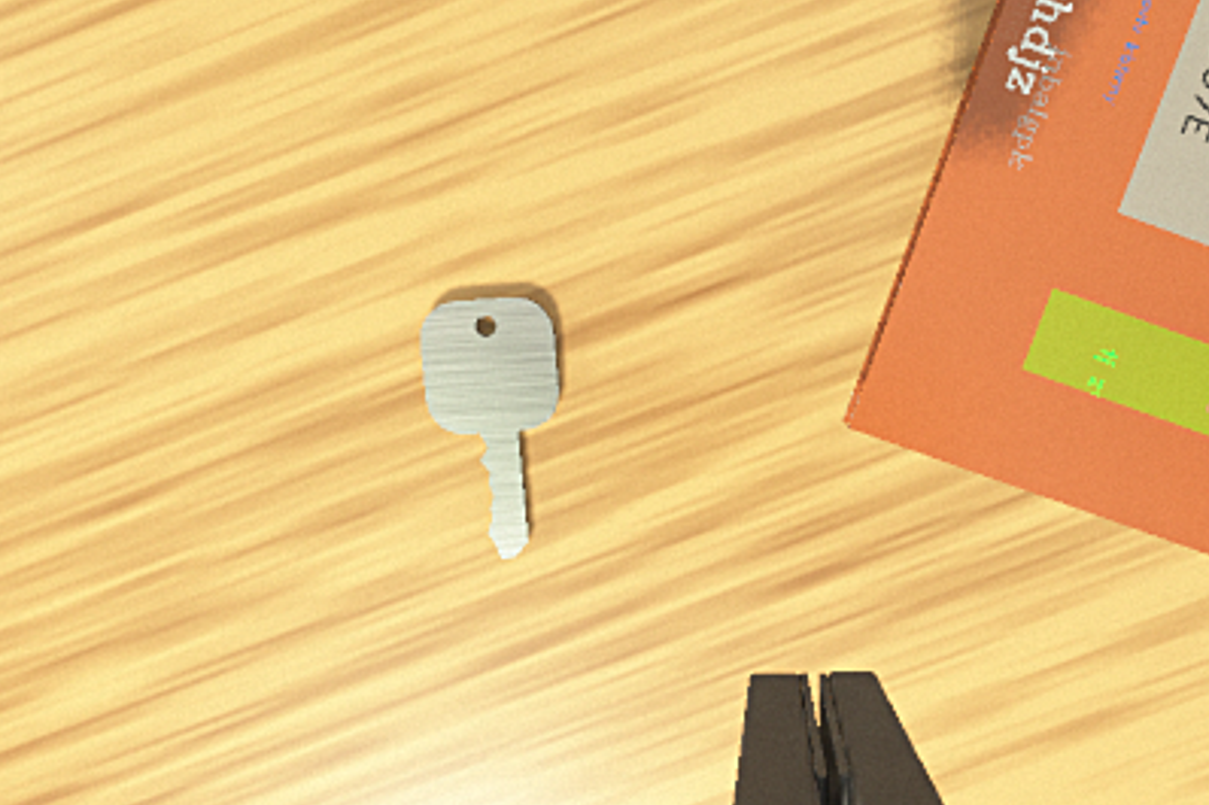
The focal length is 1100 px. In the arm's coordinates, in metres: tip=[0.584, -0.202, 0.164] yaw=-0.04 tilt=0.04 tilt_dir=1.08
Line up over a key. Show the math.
Key: at (493, 393)
Spot straight below the gripper: (765, 550)
Gap right in the image ≈ -0.051 m
Gap up in the image ≈ 0.032 m
Image right, in the arm's axes = (cos(yaw), sin(yaw)) = (cos(-0.04), sin(-0.04)) = (0.999, -0.040)
Image up, in the arm's axes = (-sin(yaw), cos(yaw)) = (0.040, 0.999)
Move = gap right × image right + gap up × image up = -0.051 × (0.999, -0.040) + 0.032 × (0.040, 0.999) = (-0.050, 0.034) m
Goal = tip + move = (0.584, -0.202) + (-0.050, 0.034) = (0.534, -0.168) m
Distance to move = √((-0.050)² + 0.034²) = 0.060 m
Lined up to begin with (within 0.02 m)? 0.060 ≥ 0.02, so no
